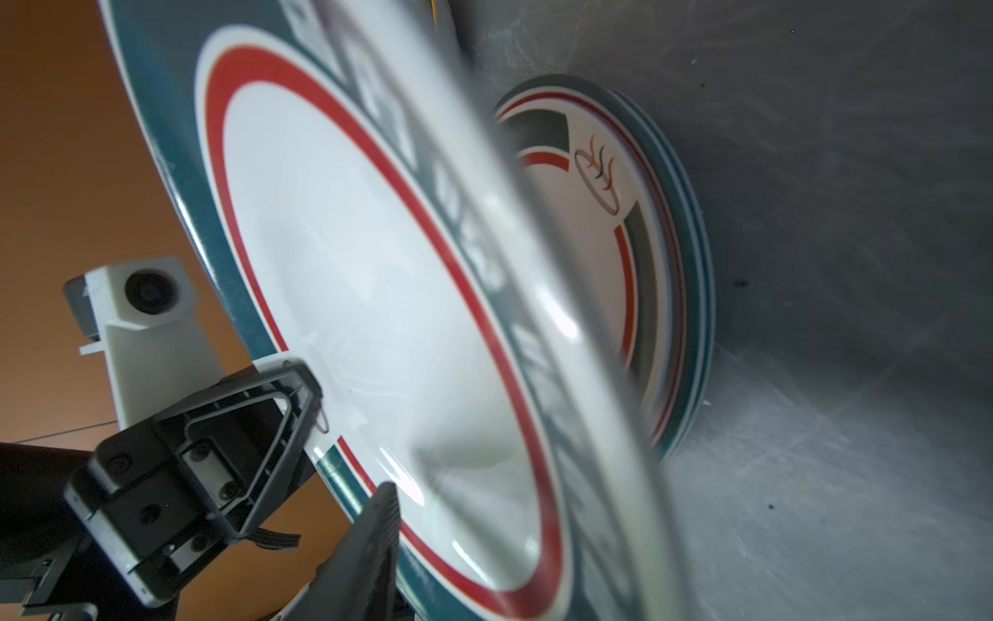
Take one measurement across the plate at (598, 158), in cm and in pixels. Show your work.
Actual size ≈ 12.7 cm
Edges: (558, 75), (704, 384)
Size in the image = √((704 - 558)² + (384 - 75)²) = 342 px
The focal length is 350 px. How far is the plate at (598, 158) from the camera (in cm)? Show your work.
Depth = focal length × actual size / size in the image = 350 × 12.7 / 342 = 13.0 cm
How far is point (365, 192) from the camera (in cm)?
6.2
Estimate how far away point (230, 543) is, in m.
0.161
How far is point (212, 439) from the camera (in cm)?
16.0
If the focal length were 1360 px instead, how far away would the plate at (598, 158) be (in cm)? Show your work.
Depth = focal length × actual size / size in the image = 1360 × 12.7 / 342 = 50.5 cm
